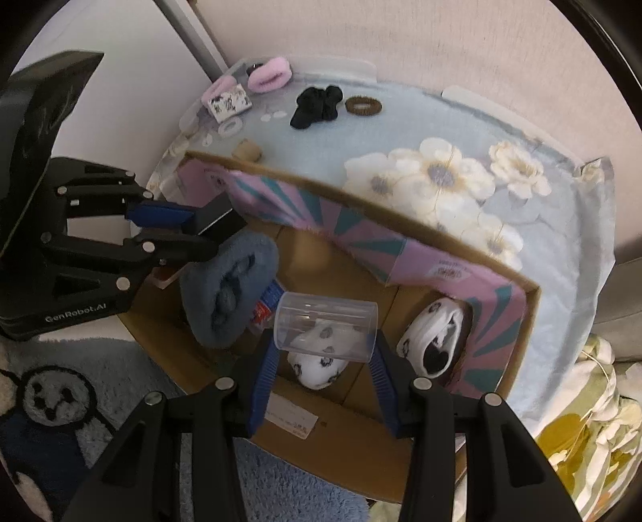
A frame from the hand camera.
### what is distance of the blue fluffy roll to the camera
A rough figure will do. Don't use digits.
eighteen centimetres

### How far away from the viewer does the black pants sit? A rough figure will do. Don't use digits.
not in this picture

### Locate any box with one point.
(401, 237)

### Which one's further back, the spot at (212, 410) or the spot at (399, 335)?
the spot at (399, 335)

